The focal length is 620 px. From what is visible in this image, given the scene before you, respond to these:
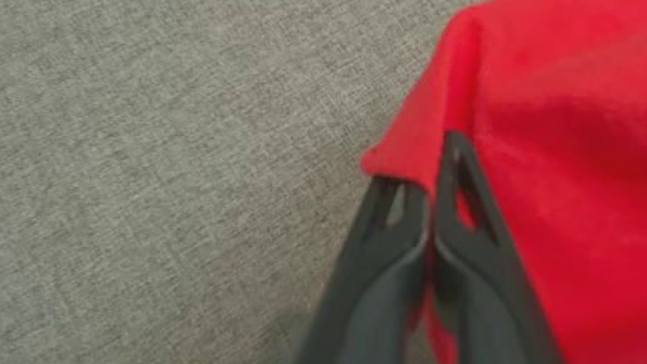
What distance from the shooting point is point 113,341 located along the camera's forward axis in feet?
0.52

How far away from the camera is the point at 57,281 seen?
0.16 metres

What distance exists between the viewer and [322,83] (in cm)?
17.0

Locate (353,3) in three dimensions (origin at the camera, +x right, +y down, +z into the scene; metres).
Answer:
(0.008, -0.052, 0.175)

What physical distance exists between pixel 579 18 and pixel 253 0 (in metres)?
0.09

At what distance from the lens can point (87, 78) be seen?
170 mm

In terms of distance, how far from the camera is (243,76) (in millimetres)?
170

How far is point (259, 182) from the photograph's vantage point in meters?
0.16

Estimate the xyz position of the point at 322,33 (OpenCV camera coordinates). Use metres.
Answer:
(0.000, -0.042, 0.172)

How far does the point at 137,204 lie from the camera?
163mm

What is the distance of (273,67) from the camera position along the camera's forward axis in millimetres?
170

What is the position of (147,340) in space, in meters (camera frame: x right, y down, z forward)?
(-0.041, 0.037, 0.157)

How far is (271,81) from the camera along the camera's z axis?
6.68 inches

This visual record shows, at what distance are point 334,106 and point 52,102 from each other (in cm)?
7.3

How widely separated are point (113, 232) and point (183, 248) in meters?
0.02
